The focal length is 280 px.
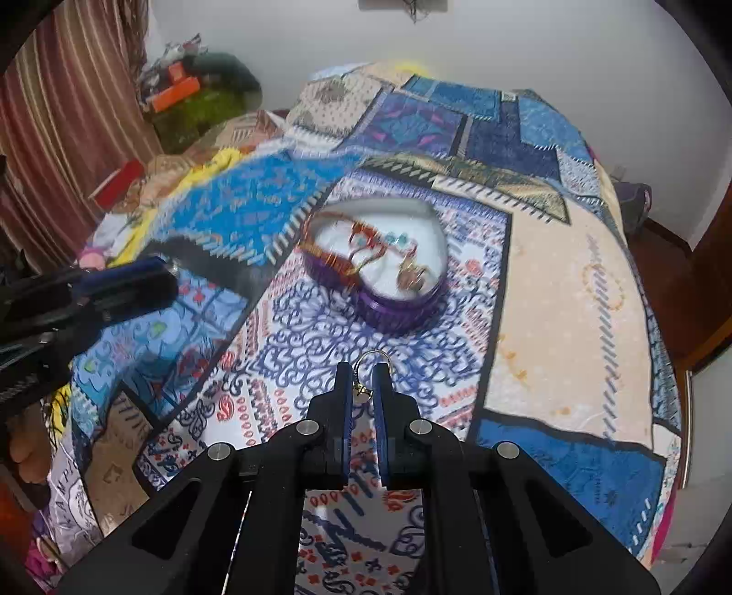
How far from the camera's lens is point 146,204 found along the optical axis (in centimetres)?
66.0

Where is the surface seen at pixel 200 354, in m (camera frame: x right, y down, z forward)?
(-0.113, 0.037, 0.180)

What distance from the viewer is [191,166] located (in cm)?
78.8

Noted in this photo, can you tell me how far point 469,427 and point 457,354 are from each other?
0.147 ft

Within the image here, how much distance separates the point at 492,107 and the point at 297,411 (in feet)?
2.449

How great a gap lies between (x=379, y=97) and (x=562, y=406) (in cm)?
64.2

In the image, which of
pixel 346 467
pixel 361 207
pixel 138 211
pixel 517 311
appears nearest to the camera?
pixel 346 467

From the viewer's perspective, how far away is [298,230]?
0.769ft

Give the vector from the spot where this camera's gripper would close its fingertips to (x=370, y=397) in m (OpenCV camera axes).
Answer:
(0.006, 0.014, 0.014)

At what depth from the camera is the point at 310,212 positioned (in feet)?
0.795

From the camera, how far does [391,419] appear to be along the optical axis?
8.3 centimetres

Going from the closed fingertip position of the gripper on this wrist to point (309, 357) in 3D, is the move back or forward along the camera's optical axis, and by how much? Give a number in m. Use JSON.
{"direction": "forward", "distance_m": 0.032}

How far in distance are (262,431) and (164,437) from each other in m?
0.073

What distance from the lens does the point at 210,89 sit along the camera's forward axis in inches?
42.19

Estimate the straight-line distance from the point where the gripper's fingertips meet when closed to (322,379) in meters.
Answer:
0.032

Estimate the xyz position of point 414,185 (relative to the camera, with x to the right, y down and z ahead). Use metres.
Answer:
(0.057, -0.116, 0.259)

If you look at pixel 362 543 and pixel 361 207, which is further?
pixel 361 207

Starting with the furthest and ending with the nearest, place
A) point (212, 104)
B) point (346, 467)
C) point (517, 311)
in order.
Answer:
point (212, 104) → point (517, 311) → point (346, 467)

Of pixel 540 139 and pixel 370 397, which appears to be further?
pixel 540 139

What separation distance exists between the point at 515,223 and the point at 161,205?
499mm

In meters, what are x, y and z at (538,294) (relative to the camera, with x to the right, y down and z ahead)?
(0.139, -0.007, 0.184)

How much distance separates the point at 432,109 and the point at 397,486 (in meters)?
0.640

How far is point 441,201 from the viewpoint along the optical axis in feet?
0.804

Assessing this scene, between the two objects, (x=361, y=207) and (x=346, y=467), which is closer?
(x=346, y=467)

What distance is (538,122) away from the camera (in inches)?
17.70

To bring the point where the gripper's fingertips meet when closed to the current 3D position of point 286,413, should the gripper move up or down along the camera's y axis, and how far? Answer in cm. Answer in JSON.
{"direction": "down", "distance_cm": 2.4}

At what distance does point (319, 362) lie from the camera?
16.0cm
